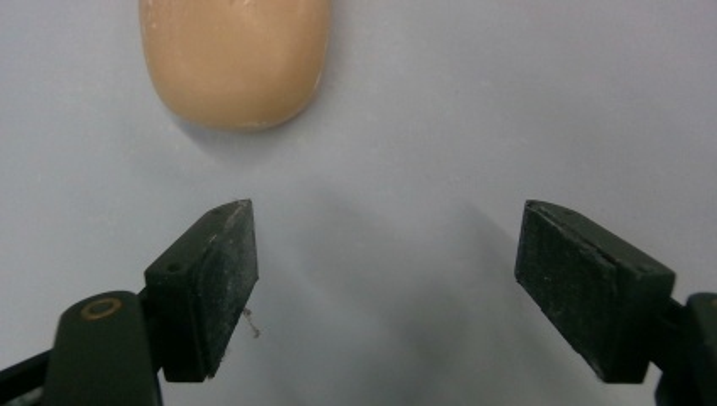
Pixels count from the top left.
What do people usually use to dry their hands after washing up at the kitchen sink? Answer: A towel
Tell me the distance from the camera to the surface at (623, 251). Answer: 2.6 inches.
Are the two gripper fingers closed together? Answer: No, they are spread apart with an open gap between them.
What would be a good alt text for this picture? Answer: Two black gripper fingers are spread open over a pale grey surface, with a smooth tan rounded object near the top left.
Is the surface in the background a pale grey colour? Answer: Yes, the surface is a pale grey.
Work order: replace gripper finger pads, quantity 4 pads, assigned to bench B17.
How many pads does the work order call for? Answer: 4 pads
Which sits closer to the camera, the bread roll near (235, 58) or the surface at (100, 139), in this frame? Answer: The bread roll near (235, 58).
